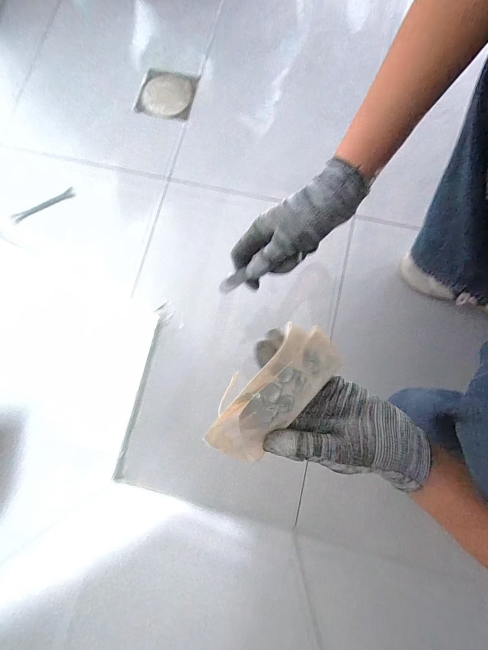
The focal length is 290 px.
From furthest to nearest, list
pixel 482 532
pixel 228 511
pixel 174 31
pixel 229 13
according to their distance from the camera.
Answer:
pixel 174 31
pixel 229 13
pixel 228 511
pixel 482 532

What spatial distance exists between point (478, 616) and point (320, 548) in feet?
0.690

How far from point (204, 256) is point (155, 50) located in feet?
2.997

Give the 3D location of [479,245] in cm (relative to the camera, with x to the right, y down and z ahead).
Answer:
(30.6, -10.4, 38.0)

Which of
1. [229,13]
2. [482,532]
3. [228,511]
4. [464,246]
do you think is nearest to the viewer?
[482,532]

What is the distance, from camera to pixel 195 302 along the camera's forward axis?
1.900ft

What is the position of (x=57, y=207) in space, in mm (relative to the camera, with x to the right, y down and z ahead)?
(-396, -249, 621)

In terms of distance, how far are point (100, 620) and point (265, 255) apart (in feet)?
1.233

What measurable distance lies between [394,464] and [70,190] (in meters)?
0.739

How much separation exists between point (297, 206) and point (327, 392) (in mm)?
172

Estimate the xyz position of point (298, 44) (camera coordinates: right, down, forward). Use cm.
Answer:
(16.3, -83.7, 87.0)

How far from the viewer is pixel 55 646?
23.9cm

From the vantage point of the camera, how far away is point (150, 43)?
0.980 metres

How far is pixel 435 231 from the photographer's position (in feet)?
1.375

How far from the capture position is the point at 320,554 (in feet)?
1.543

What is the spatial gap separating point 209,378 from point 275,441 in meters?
0.335

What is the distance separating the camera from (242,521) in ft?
1.567

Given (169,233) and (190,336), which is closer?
(190,336)

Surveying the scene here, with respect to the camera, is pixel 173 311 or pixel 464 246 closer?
pixel 464 246

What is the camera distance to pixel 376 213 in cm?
57.4

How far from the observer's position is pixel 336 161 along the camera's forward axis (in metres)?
0.247

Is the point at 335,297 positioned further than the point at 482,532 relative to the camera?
Yes

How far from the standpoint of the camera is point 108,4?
92.0 cm
